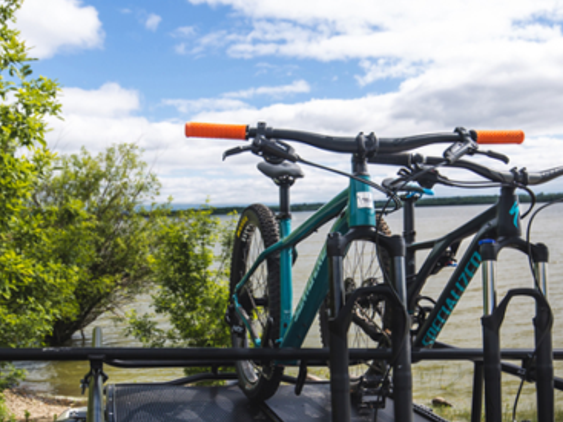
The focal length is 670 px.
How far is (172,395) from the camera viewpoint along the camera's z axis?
3610 millimetres

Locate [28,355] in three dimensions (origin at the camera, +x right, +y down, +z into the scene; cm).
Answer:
(-89, 51, 240)

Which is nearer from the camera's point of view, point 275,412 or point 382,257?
point 382,257

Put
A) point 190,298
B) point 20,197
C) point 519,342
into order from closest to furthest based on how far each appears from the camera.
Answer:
point 20,197 < point 190,298 < point 519,342

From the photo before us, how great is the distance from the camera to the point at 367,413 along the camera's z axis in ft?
12.1

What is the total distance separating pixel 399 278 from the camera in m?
2.62

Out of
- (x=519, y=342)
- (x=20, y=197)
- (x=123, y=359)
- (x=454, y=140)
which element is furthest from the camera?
(x=519, y=342)

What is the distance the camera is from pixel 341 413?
2.36 metres

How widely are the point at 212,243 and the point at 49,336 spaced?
22.7 feet

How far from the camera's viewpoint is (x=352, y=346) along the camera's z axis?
189 inches

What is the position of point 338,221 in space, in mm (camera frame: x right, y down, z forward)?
(285, 56, 3342)

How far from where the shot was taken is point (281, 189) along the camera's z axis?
4329 mm

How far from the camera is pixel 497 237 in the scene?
3266mm

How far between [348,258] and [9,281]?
3541mm

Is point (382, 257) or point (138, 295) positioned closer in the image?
point (382, 257)

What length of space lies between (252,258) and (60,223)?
920 cm

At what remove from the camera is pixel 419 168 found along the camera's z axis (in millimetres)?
3126

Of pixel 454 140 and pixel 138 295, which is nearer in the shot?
pixel 454 140

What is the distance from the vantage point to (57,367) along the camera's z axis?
15729mm

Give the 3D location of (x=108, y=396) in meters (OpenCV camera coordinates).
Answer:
(-0.94, 1.01, 3.64)

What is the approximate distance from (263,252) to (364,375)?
3.44 ft

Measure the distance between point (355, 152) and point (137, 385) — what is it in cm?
181

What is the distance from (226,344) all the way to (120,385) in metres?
5.79
